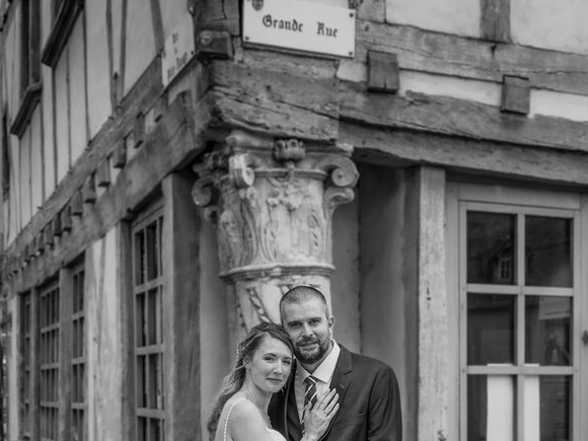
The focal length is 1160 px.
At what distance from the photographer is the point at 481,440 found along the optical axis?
5713 millimetres

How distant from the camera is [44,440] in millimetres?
10770

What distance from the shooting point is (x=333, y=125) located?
513 centimetres

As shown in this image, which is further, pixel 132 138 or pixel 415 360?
pixel 132 138

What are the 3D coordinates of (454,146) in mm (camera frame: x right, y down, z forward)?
(762, -351, 5510)

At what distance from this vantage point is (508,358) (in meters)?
5.79

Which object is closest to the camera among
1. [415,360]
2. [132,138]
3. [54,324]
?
[415,360]

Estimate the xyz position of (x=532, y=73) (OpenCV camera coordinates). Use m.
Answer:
(1.18, -0.73, 5.75)

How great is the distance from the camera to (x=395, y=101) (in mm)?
5359

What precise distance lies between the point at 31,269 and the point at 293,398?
799 centimetres

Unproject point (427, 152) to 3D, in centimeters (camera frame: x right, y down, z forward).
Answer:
(62, -32, 544)

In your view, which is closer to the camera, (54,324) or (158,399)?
(158,399)

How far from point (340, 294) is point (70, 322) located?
4.16 metres

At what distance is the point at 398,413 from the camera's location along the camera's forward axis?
3.94m

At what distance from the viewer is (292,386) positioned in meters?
3.93

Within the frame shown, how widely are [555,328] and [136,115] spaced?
2549 mm

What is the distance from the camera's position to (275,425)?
12.8ft

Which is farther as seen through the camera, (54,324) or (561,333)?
(54,324)

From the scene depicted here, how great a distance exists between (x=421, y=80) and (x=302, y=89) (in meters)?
0.67

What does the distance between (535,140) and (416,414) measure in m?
1.46

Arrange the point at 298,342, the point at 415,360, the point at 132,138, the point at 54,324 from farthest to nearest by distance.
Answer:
the point at 54,324 > the point at 132,138 > the point at 415,360 > the point at 298,342

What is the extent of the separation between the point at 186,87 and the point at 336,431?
2.15 m

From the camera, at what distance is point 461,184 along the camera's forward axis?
570 centimetres
